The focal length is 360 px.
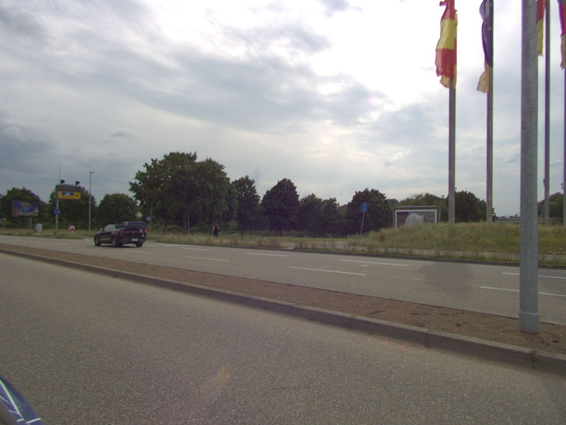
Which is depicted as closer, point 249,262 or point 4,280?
point 4,280

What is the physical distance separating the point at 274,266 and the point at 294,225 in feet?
219

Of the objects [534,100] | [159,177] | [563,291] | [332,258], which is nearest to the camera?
[534,100]

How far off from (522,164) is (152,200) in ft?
168

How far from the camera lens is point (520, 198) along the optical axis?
398 centimetres

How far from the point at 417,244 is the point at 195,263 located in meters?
13.6

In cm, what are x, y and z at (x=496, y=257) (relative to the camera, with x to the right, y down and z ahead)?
(870, 180, 1445)

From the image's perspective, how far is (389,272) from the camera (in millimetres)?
11127

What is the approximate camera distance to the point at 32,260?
46.4 feet

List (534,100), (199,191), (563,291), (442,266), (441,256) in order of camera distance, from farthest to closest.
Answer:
1. (199,191)
2. (441,256)
3. (442,266)
4. (563,291)
5. (534,100)

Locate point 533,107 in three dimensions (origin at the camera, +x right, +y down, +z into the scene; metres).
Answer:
(2.82, -1.14, 3.97)

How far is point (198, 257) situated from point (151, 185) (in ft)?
115

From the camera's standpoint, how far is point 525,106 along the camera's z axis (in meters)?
4.01

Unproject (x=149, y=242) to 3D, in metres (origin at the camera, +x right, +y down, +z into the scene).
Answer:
(-8.18, 1.78, 21.93)

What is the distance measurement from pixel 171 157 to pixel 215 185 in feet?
25.4

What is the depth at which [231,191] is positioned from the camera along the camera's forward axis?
64.8m

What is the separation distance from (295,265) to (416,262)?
557 centimetres

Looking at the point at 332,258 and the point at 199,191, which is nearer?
the point at 332,258

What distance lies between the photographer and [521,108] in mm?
4018

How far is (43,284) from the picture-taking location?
8.89m

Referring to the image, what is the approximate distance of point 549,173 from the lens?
2419cm

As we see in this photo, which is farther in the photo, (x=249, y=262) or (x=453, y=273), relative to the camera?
(x=249, y=262)

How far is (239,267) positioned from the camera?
12.6 metres
